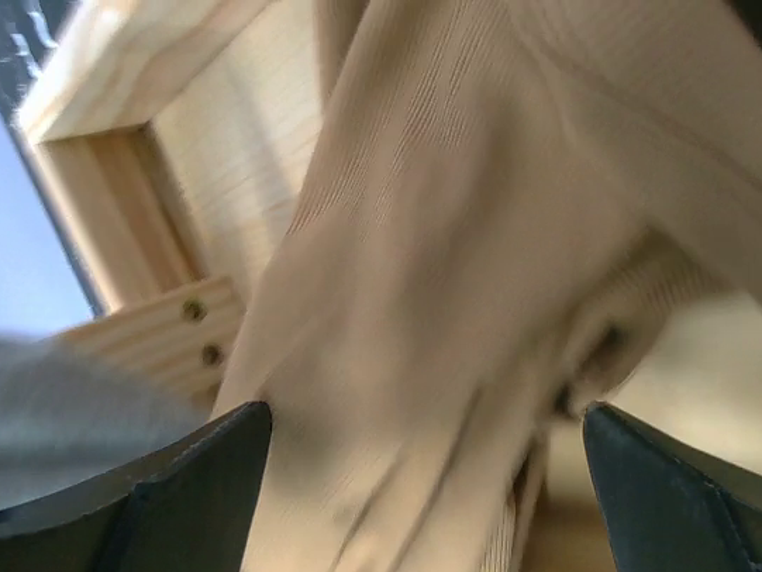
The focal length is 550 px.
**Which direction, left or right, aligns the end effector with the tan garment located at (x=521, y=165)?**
right

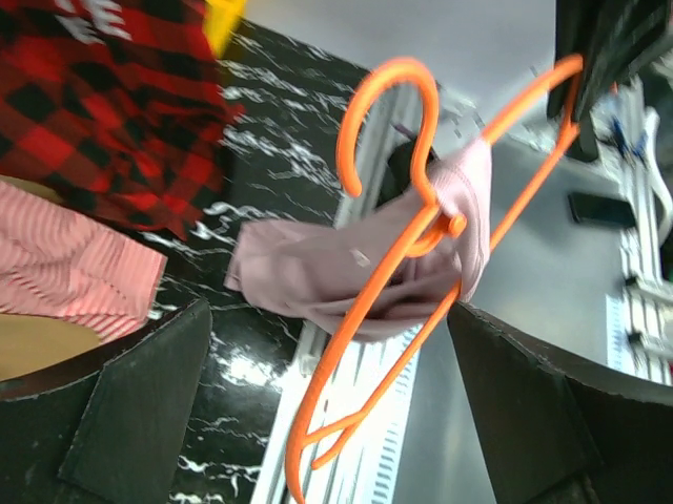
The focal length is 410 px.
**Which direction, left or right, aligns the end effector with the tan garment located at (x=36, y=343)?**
left

